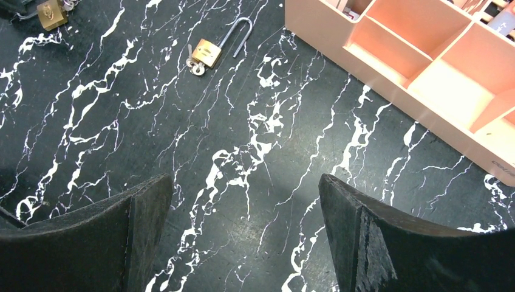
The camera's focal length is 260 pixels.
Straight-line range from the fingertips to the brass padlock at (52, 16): 15.5 inches.
